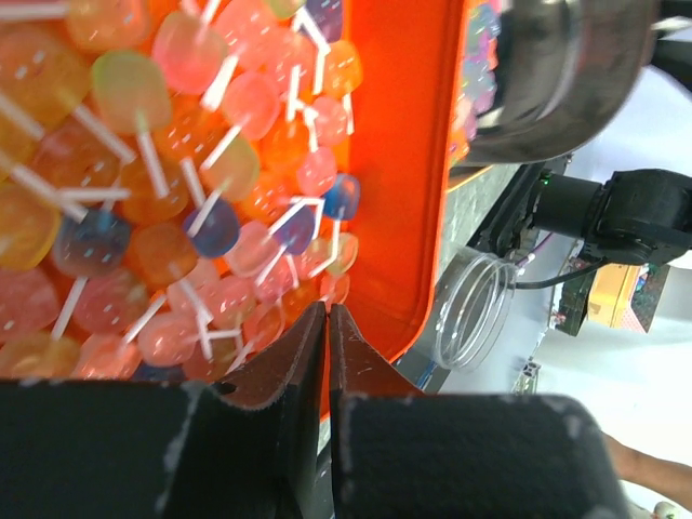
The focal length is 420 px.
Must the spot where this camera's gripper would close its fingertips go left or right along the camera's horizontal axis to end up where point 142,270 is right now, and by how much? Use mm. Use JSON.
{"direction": "left", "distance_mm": 61}

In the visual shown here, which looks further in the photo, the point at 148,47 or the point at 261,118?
the point at 261,118

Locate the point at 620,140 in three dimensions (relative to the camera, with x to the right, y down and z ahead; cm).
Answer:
(44.7, -19.8, 67.9)

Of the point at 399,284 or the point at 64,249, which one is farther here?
the point at 399,284

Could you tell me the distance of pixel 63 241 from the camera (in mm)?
120

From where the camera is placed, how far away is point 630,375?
1.24 metres

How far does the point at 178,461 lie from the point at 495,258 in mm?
280

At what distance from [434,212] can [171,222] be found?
0.11m

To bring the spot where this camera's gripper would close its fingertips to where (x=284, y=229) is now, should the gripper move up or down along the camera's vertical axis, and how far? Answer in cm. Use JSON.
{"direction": "up", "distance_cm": 3.2}

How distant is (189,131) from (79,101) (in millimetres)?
33

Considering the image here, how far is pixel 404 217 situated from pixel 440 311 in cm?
8.2

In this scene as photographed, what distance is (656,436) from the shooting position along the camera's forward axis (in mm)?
1319

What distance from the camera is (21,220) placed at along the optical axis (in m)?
0.11

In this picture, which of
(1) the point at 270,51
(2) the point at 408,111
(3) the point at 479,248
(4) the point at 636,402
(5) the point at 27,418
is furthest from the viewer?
(4) the point at 636,402

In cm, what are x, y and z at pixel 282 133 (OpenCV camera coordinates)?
(-2.5, -5.1, 16.8)

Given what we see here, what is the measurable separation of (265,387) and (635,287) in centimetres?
84.6

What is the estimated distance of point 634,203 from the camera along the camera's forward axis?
39.0 cm

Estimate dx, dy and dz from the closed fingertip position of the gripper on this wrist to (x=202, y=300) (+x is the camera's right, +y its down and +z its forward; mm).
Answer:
(-49, -3, 15)

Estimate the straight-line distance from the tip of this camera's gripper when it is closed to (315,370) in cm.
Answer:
6.2

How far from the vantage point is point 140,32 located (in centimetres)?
11.9

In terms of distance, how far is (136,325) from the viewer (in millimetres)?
147

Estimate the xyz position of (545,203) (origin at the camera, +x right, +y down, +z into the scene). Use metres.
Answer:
(0.214, -0.062, 0.448)

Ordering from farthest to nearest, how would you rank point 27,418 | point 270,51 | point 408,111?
1. point 408,111
2. point 270,51
3. point 27,418

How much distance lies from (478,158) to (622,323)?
2.410ft

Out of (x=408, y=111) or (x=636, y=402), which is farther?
(x=636, y=402)

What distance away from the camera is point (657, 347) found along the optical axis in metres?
1.11

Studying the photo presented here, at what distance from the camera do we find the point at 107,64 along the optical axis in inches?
4.52
